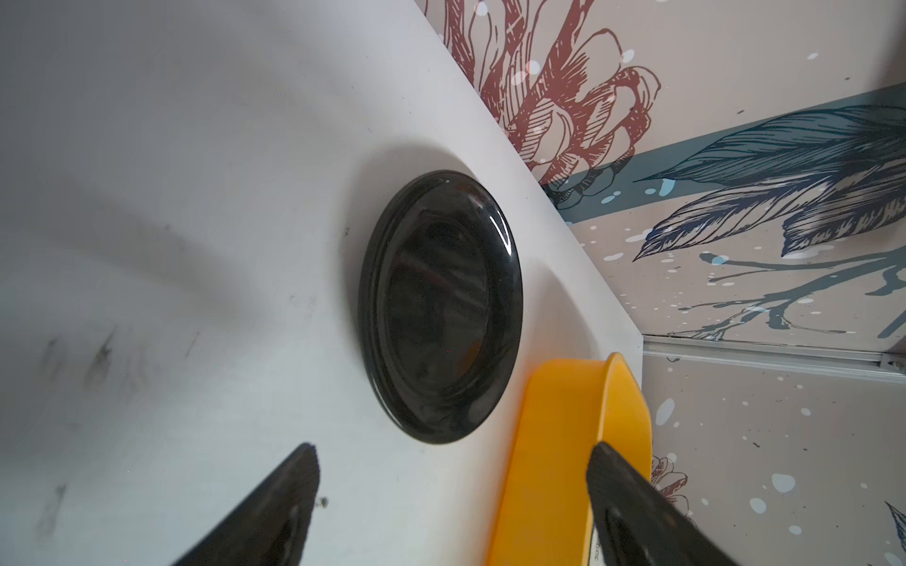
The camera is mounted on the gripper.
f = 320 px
With respect to the gripper tips, the lateral displacement of the small black plate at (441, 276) is 0.2 inches left.
The small black plate lies ahead of the gripper tips, along the gripper axis, by 4.6 inches.
